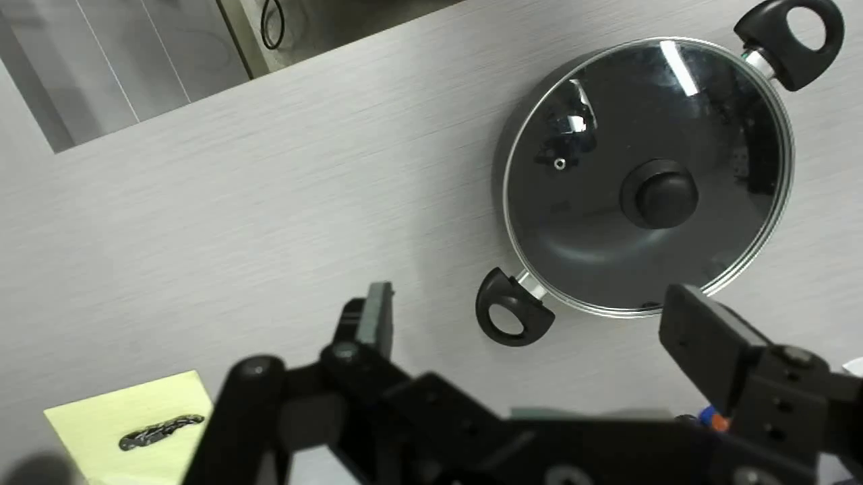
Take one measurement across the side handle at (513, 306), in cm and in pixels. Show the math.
Real span ≈ 6.2 cm
Edges: (488, 336), (527, 291)
Span in the image = √((527 − 488)² + (336 − 291)²) = 60 px
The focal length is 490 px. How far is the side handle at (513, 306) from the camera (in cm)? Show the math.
Distance = focal length × real span / span in the image = 490 × 6.2 / 60 = 50.6 cm
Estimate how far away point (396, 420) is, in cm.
9.1
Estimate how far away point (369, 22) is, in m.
1.421
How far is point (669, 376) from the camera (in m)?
0.642
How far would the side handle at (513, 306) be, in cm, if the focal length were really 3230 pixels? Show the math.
Distance = focal length × real span / span in the image = 3230 × 6.2 / 60 = 333.8 cm
